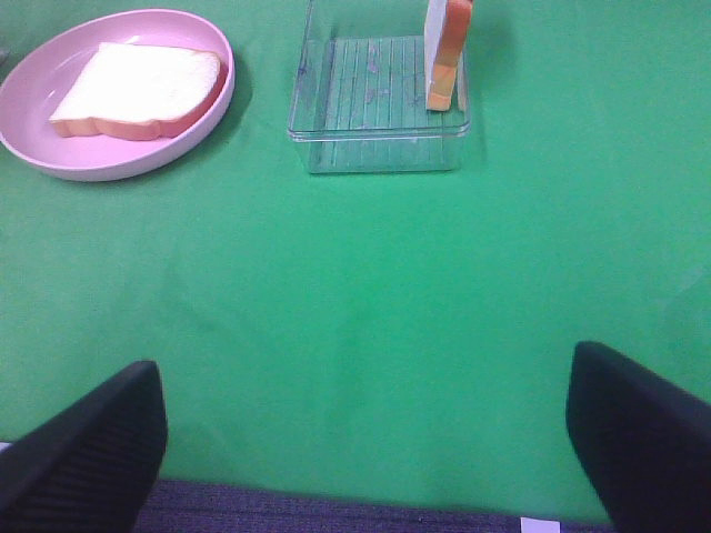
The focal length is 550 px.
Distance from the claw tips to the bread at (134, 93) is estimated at 42 centimetres.
